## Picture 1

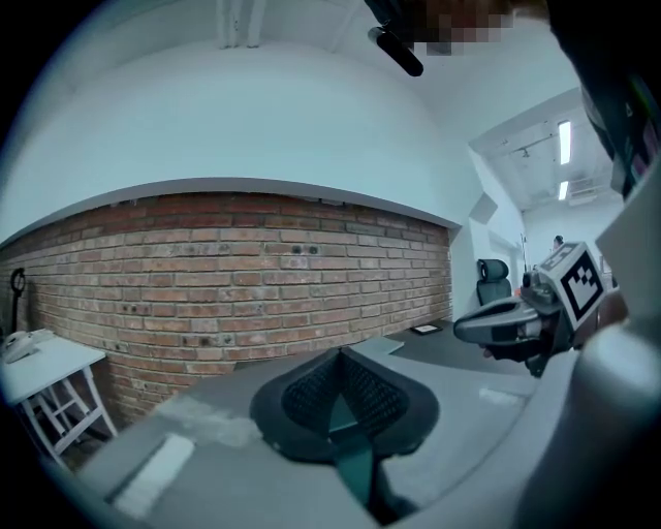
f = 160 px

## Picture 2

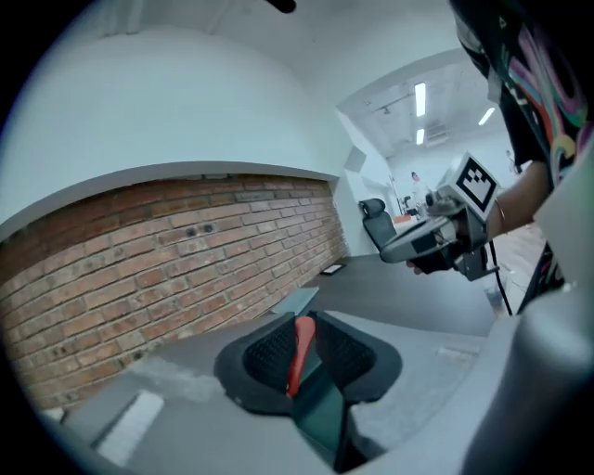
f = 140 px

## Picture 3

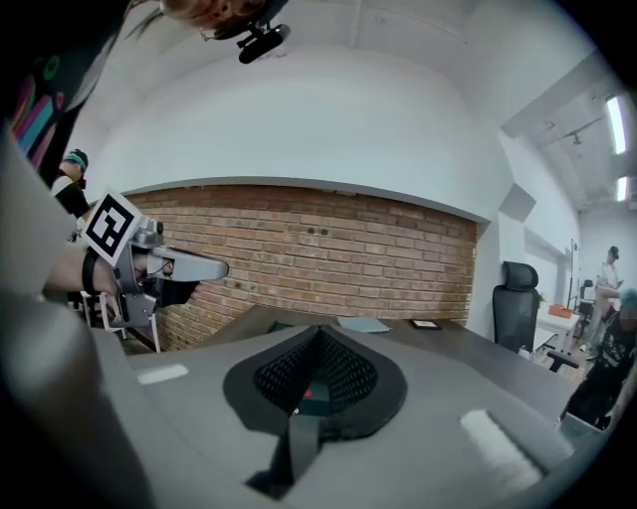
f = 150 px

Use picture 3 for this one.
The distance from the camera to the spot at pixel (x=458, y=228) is 75.2 cm.
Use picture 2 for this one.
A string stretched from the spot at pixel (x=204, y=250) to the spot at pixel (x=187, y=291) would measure 16.7 cm.
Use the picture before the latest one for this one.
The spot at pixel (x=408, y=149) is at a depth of 303.1 cm.
